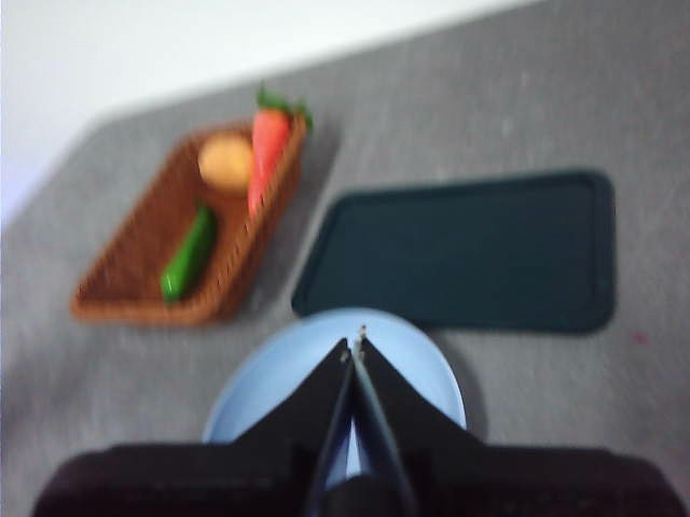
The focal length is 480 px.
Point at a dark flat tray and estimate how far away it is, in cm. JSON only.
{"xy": [474, 253], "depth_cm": 41.8}
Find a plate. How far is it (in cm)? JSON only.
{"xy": [283, 376], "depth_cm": 41.5}
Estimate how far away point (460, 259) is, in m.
0.421
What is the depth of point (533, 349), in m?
0.349
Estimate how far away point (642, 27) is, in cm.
51.7
